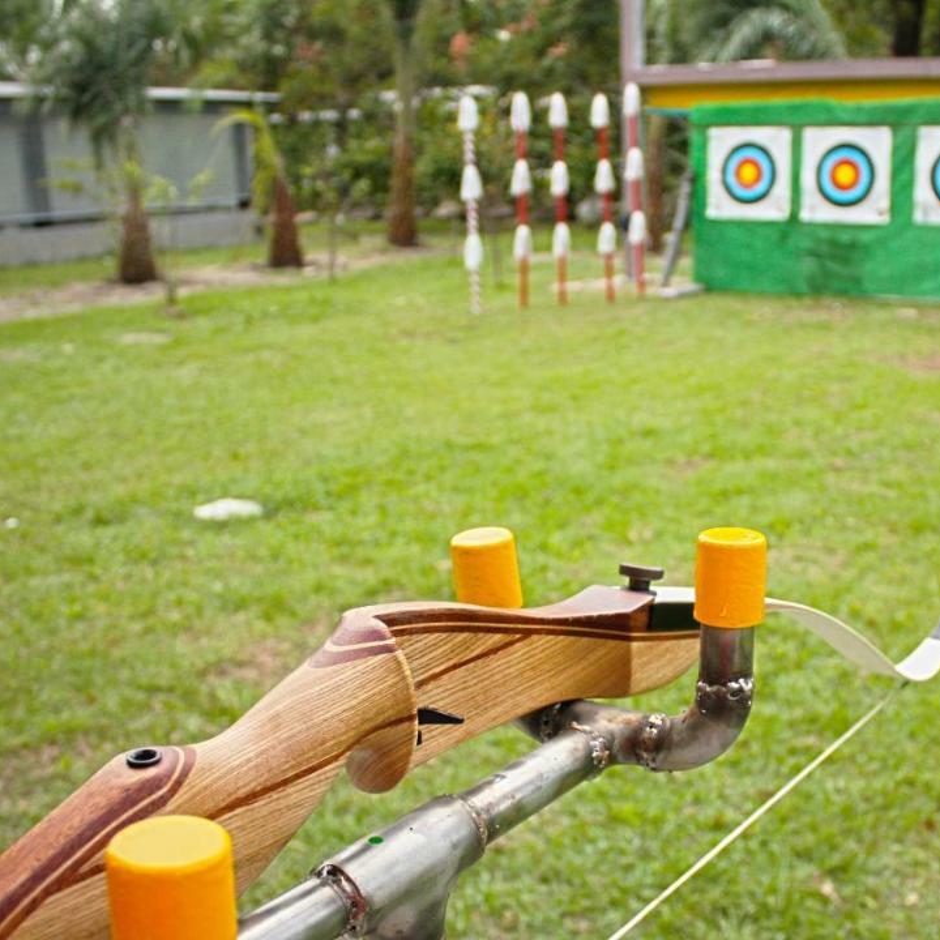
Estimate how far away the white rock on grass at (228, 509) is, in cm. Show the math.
Endpoints: (192, 513), (262, 505)
True size ~ 24.1 cm
Apparent size = sqrt((262 - 192)**2 + (513 - 505)**2) = 70 px
Focal length ~ 1200 px
Distance = focal length * true size / apparent size = 1200 * 24.1 / 70 = 413.1 cm
